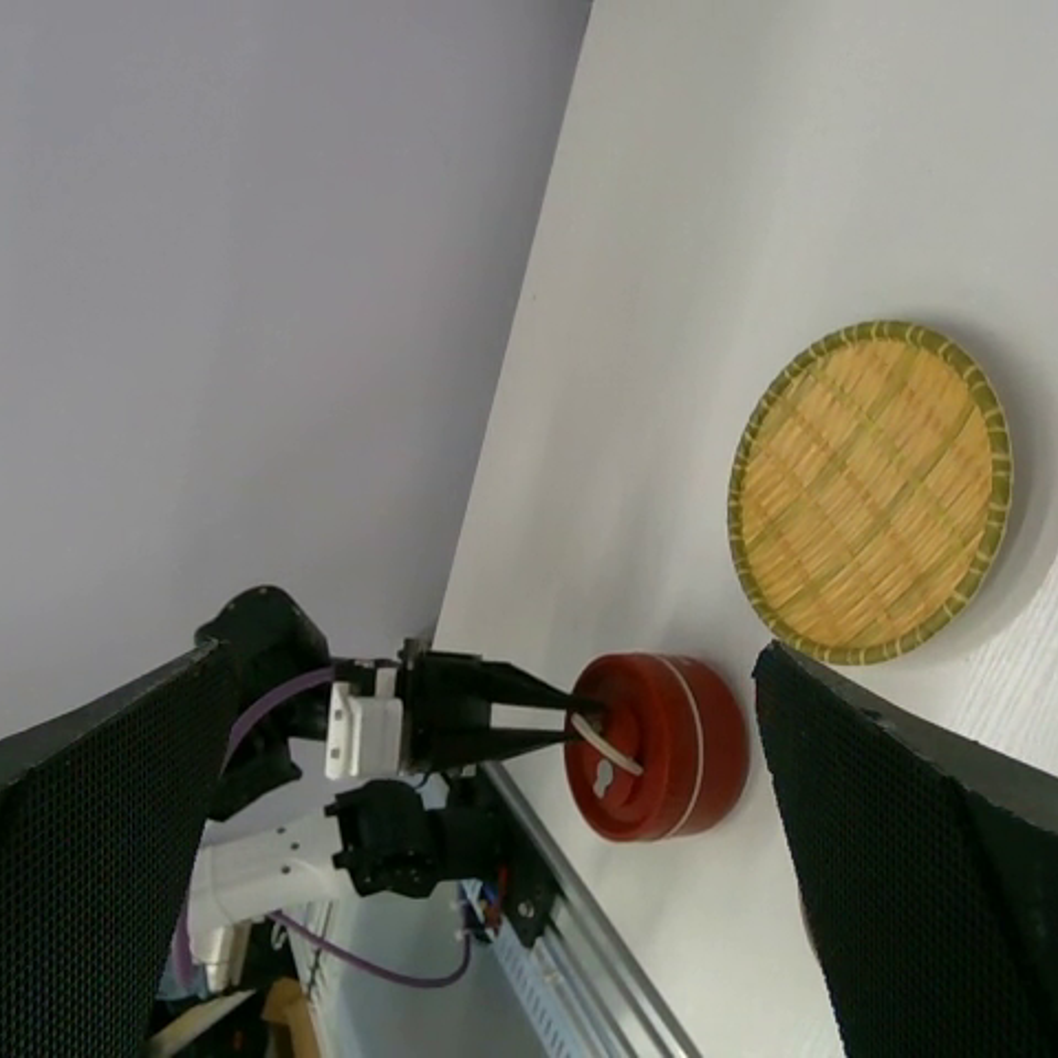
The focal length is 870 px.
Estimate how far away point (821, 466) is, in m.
0.482
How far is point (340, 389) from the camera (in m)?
0.884
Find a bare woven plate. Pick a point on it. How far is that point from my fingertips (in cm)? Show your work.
Where the fingertips would meet: pixel (489, 653), depth ~ 14.9 cm
Bare woven plate: pixel (871, 472), depth ~ 45.0 cm
Ahead = object depth - fingertip depth = 45.0 - 14.9 = 30.1 cm
Right of the fingertips ~ 19.2 cm
Down from the fingertips ~ -5.3 cm
Distance = sqrt(ahead**2 + right**2 + down**2) = sqrt(30.1**2 + 19.2**2 + (-5.3)**2) = 36.1 cm
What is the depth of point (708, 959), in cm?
53.5
